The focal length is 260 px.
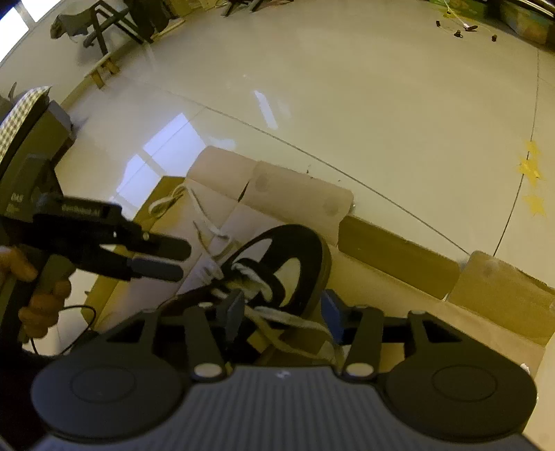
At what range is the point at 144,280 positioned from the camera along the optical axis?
0.345m

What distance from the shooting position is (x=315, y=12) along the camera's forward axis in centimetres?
70.3

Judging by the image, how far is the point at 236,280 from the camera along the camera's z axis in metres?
0.229

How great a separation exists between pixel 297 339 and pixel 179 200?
0.929ft

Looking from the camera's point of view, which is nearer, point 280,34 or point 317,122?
point 317,122

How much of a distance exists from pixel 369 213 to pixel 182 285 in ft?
0.834

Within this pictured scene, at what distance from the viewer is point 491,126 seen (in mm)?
295

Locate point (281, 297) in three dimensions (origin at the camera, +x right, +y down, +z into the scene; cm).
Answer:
(-0.4, 5.6, 22.0)

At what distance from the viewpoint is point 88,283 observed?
1.271ft

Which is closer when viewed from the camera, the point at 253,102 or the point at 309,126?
the point at 309,126

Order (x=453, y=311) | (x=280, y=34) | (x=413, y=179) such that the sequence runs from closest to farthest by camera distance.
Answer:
(x=453, y=311)
(x=413, y=179)
(x=280, y=34)

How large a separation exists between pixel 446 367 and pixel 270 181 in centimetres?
30.6

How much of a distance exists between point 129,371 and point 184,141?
51.5 cm

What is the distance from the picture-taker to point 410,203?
285 millimetres

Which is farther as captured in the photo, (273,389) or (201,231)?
(201,231)

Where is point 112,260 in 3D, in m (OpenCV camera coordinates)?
(-0.175, 0.029, 0.219)

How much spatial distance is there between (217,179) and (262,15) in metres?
0.987

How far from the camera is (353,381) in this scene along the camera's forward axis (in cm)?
5.1

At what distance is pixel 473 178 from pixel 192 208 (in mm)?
404

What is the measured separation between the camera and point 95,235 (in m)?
0.162

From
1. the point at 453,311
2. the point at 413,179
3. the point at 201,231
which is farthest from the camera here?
the point at 201,231

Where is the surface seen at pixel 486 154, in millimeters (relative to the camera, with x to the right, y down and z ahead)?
(291, -114, 280)

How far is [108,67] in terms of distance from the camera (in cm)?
122.7
